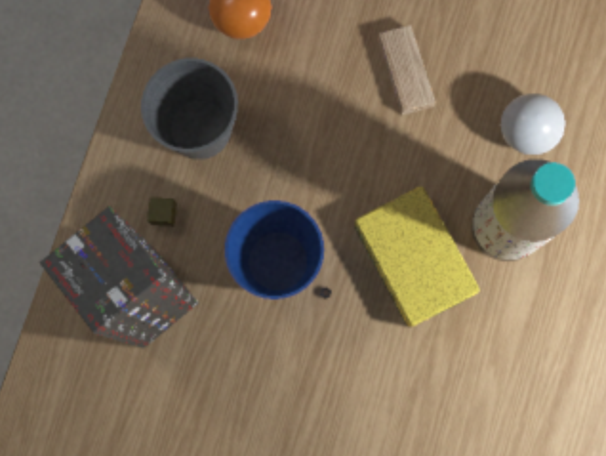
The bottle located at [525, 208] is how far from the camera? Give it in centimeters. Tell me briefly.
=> Looks like 80.6 cm.
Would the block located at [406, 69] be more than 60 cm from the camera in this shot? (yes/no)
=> Yes.
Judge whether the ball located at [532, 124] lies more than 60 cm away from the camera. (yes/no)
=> Yes.
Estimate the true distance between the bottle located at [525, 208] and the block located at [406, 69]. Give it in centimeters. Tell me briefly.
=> Straight line: 23.3 cm.
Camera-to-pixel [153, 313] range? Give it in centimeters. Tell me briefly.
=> The depth is 84.3 cm.
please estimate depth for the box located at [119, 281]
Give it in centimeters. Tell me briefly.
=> Maybe 74.4 cm.
